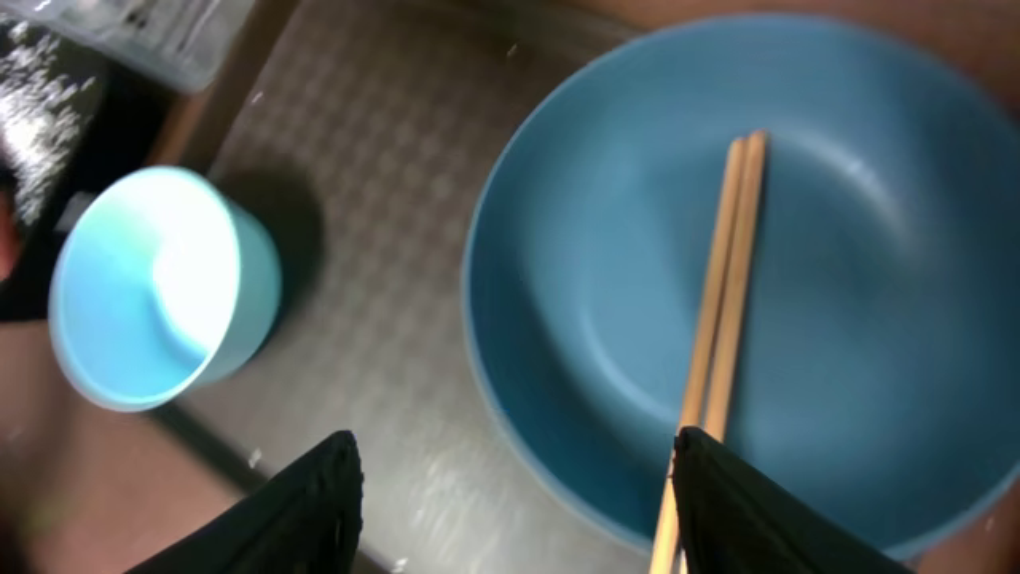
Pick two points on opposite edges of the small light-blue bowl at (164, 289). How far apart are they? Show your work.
Actual size ≈ 12.2 cm
Edge pixels: (83, 392), (231, 203)
Size in the image = √((231 - 83)² + (392 - 203)²) = 240 px
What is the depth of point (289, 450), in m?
0.275
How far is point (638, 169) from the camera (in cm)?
24.0
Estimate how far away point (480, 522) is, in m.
0.244
